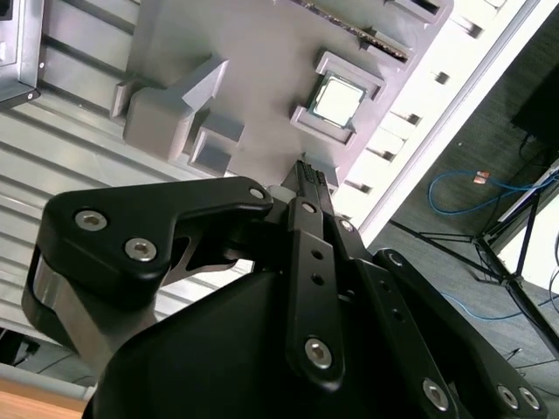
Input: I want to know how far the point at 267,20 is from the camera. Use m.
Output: Approximately 0.267 m.
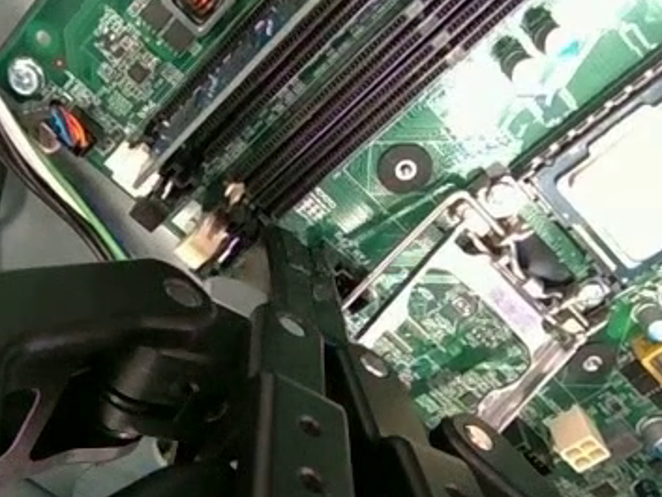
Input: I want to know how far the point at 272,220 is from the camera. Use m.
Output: Approximately 0.170 m.
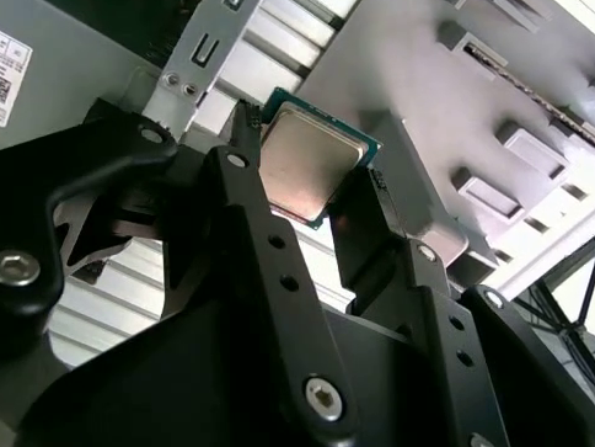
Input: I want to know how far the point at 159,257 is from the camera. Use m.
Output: Approximately 0.431 m.
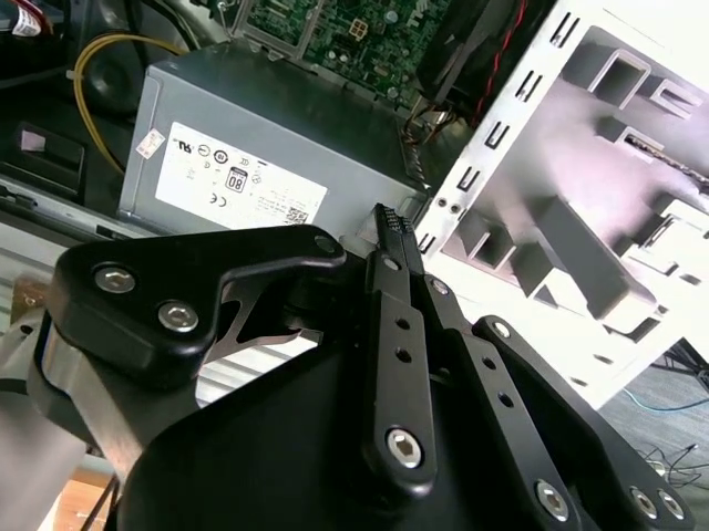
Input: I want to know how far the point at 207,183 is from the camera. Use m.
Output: Approximately 0.216 m.
